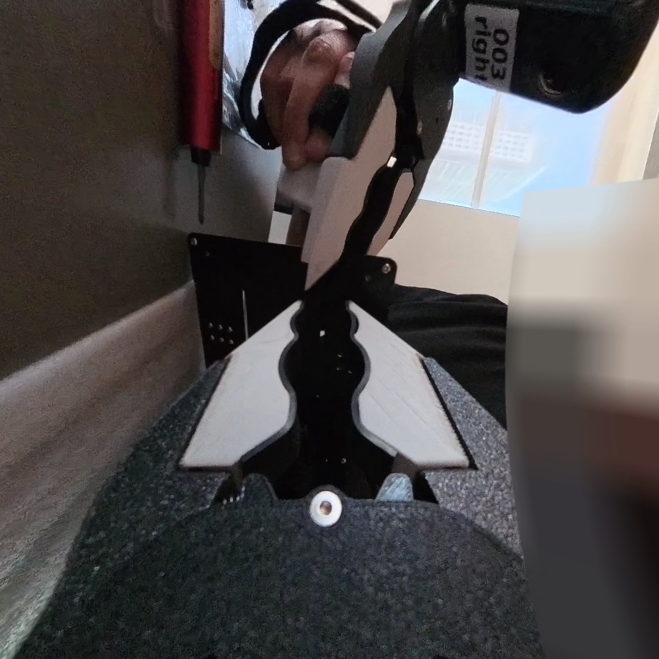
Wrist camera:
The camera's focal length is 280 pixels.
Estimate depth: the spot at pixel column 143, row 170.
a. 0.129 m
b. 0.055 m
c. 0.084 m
a
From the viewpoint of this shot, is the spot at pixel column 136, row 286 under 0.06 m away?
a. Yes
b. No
b
